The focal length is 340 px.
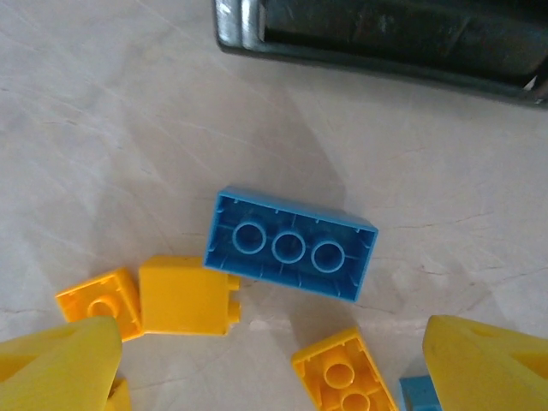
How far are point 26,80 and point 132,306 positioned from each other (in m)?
0.111

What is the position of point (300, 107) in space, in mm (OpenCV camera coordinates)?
(13, -43, 144)

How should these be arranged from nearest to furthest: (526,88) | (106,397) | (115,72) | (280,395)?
(106,397), (526,88), (115,72), (280,395)

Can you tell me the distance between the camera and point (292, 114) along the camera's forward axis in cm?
14.5

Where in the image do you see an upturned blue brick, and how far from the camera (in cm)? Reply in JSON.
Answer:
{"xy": [291, 255], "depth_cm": 13.5}

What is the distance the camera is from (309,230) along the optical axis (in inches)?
5.34

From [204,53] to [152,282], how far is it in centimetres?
10.0

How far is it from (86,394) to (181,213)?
87mm

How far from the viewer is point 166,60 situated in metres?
0.143

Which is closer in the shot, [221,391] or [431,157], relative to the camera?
[431,157]

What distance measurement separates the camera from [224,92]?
14.4 cm

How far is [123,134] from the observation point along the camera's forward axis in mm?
149

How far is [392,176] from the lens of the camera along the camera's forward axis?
0.148 meters

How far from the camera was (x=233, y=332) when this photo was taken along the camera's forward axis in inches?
6.47

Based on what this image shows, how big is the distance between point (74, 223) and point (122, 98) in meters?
0.063

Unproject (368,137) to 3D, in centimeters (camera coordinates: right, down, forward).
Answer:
(4.3, -3.0, 14.5)

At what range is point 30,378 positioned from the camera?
6.1 cm
